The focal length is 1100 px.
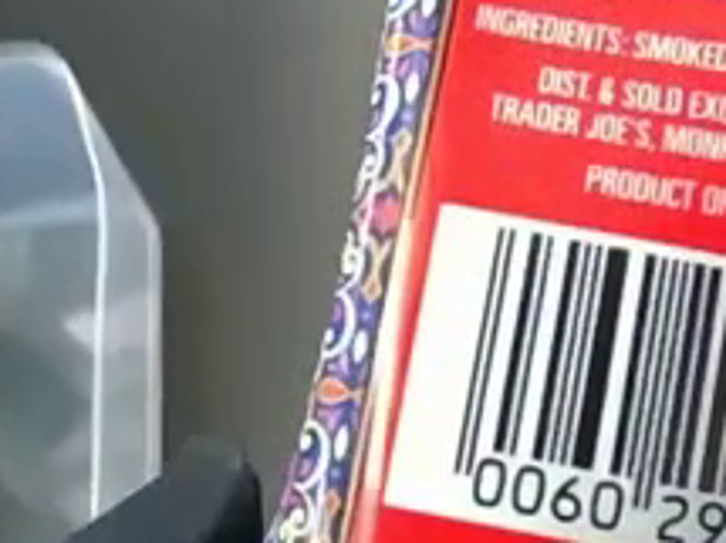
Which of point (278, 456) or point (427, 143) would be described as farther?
point (278, 456)

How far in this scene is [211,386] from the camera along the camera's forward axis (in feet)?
1.193

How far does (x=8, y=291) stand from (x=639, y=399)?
35.3 centimetres

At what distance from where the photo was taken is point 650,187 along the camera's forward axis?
72 millimetres

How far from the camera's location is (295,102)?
0.404 meters

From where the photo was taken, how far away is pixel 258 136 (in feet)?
1.316

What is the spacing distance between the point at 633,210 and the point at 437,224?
0.51 inches

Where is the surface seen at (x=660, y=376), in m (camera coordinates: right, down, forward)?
(0.019, 0.007, 0.070)

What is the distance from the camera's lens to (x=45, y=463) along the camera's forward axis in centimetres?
36.2

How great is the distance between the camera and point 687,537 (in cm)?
6.8

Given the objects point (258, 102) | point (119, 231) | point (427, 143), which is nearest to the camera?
point (427, 143)

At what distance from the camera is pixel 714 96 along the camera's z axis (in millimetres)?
73

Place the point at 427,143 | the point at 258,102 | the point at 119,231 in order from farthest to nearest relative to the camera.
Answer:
the point at 258,102, the point at 119,231, the point at 427,143

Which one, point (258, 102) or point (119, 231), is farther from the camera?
point (258, 102)

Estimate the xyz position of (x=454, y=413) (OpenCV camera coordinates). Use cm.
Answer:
(0.6, 0.9, 7.0)

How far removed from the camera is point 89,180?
383mm

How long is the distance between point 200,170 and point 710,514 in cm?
34.6

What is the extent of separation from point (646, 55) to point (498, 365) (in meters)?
0.023

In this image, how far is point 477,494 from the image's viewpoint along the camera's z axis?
0.226 ft

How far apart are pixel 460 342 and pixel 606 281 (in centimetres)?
1.0

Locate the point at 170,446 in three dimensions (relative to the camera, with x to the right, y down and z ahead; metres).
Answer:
(-0.062, 0.057, 0.358)
